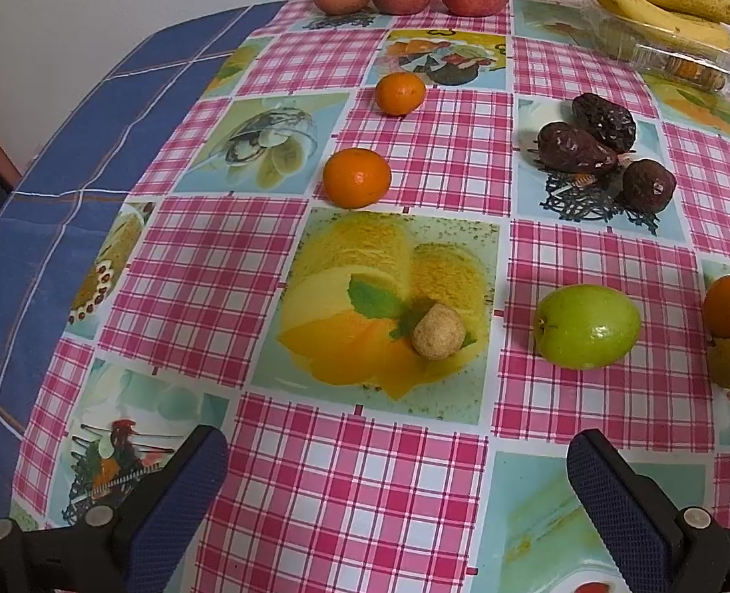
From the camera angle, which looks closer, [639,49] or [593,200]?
[593,200]

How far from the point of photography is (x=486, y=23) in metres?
0.350

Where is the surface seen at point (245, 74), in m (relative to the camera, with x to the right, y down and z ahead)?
(-0.121, -0.218, 0.349)

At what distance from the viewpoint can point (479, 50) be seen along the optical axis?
309 mm

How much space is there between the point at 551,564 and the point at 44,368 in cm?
33.4

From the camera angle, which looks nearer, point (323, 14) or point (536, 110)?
point (536, 110)

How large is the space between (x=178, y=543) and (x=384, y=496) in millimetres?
109

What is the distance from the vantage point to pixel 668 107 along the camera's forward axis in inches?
9.62

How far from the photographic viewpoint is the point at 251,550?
156 millimetres

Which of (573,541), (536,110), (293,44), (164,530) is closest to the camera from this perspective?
(164,530)

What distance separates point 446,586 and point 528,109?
0.301 meters

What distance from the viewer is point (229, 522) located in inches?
6.46

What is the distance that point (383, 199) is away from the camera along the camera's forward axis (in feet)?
0.799

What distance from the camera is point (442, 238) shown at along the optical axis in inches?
8.76

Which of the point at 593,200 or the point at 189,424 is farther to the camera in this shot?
the point at 593,200

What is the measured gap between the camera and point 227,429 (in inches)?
7.45

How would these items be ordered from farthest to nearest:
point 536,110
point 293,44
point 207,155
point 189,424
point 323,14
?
point 323,14, point 293,44, point 207,155, point 536,110, point 189,424

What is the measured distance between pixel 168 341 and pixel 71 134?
399 mm

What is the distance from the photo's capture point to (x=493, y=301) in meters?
0.199

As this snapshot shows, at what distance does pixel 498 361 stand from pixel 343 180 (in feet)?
0.415

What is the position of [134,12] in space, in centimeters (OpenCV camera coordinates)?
(-40.5, -48.6, 49.3)

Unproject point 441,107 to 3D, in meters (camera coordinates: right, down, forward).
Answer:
(0.055, -0.141, 0.277)

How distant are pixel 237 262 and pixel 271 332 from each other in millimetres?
55
